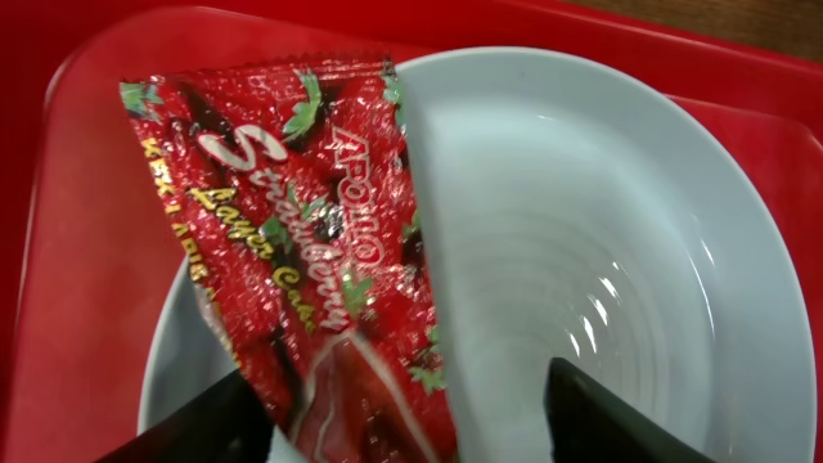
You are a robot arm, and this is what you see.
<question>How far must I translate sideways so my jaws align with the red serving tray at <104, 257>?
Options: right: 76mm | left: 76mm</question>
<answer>left: 76mm</answer>
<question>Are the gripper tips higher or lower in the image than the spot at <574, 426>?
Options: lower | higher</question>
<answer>higher</answer>
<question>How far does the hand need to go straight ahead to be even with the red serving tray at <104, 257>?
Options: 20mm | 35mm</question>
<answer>20mm</answer>
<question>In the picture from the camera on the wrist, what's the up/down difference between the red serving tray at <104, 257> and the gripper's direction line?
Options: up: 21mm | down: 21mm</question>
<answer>up: 21mm</answer>
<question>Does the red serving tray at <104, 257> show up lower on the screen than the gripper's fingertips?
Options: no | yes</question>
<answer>no</answer>
